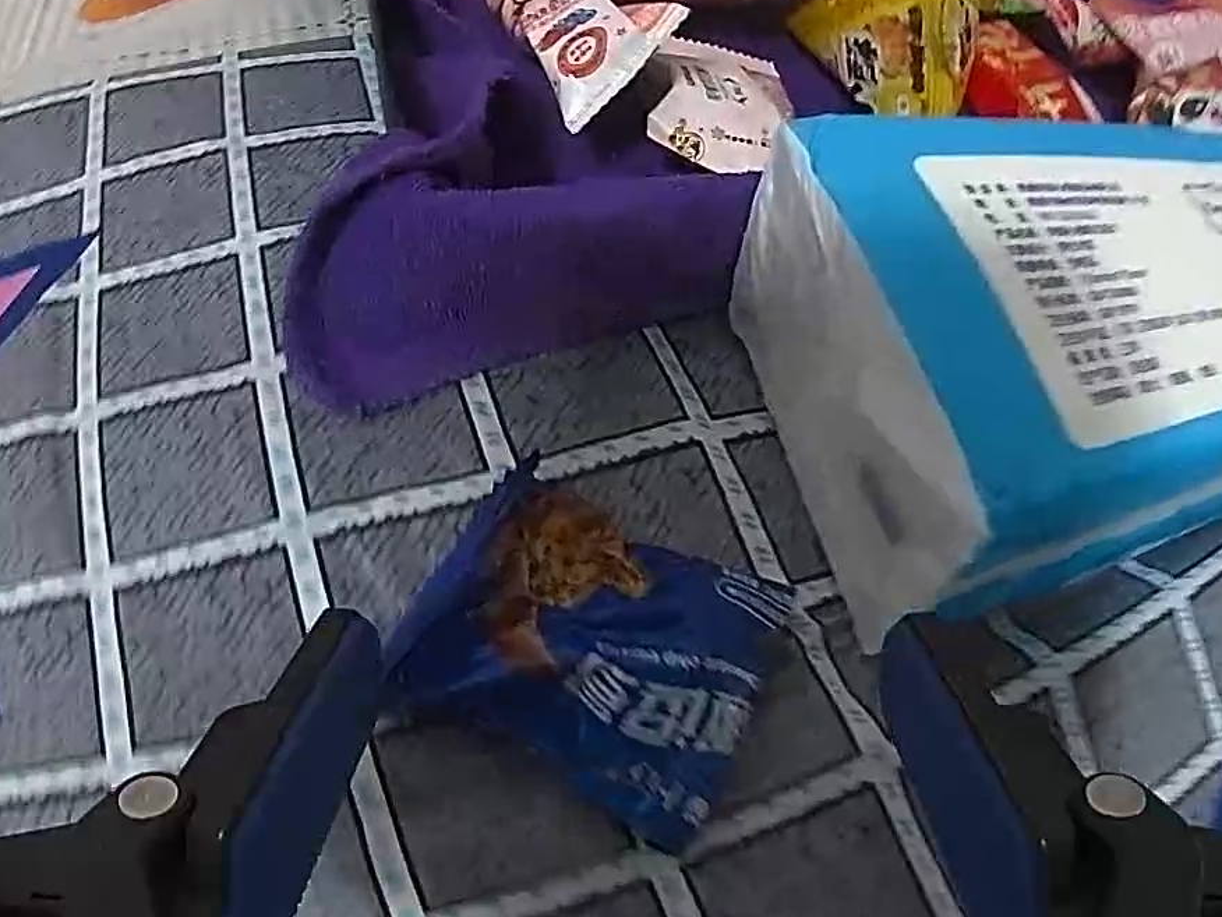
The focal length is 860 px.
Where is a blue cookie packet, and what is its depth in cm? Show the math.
Location: (613, 662)
Edge pixels: (425, 578), (745, 731)
Size in pixels = sqrt((745 - 425)^2 + (731 - 578)^2) = 355 px
Physical size ≈ 6.0 cm
Distance from the camera = focal length * physical size / size in pixels = 860 * 6.0 / 355 = 14.5 cm
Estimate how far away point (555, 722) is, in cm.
12.9
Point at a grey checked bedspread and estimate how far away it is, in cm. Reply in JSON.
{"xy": [117, 522], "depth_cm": 14.7}
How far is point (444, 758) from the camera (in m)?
0.133
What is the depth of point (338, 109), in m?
0.223
